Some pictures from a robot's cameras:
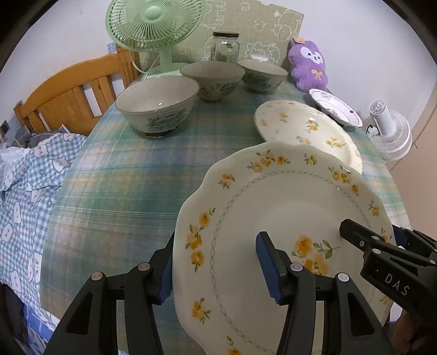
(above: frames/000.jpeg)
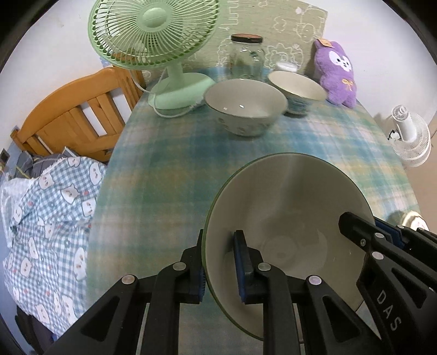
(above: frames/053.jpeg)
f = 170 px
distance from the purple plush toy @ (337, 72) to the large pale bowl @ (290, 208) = 44.3 centimetres
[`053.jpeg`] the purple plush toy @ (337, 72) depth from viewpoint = 28.2 centimetres
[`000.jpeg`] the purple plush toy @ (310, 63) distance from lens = 35.0 centimetres
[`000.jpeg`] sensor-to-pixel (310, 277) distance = 6.5 centimetres
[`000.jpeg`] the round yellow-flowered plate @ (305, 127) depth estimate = 27.5 centimetres
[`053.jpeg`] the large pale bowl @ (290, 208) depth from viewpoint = 13.5 centimetres
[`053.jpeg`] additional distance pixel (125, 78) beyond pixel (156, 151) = 9.7 centimetres
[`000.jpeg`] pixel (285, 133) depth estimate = 25.5 centimetres
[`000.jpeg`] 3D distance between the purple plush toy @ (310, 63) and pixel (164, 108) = 48.1 centimetres
